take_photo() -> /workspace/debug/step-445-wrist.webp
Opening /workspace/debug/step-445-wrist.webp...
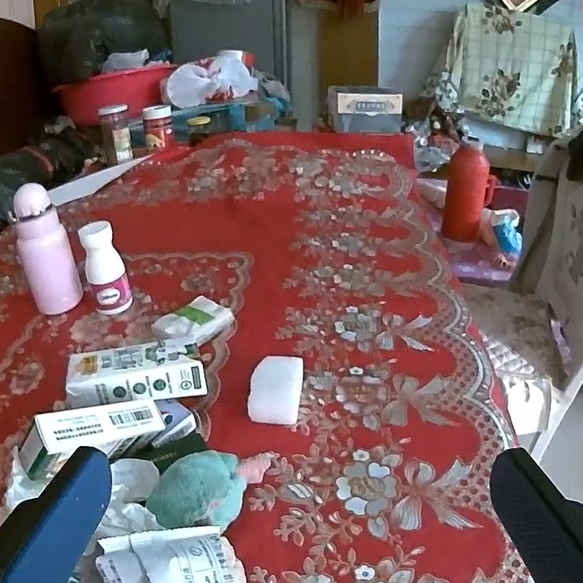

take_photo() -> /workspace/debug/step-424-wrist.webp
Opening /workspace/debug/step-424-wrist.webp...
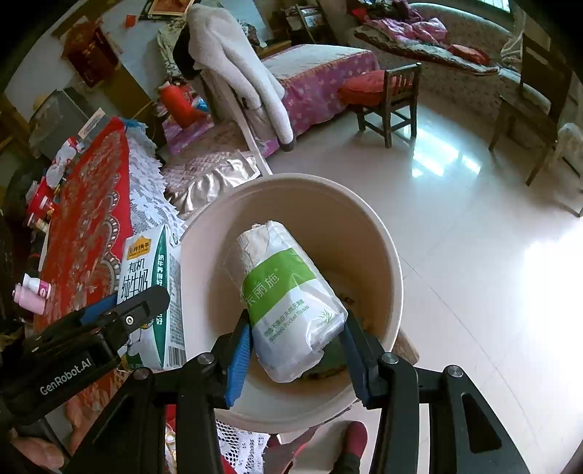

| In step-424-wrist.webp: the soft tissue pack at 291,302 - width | 4.2 centimetres |
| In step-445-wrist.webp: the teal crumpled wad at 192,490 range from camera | 26.3 centimetres |
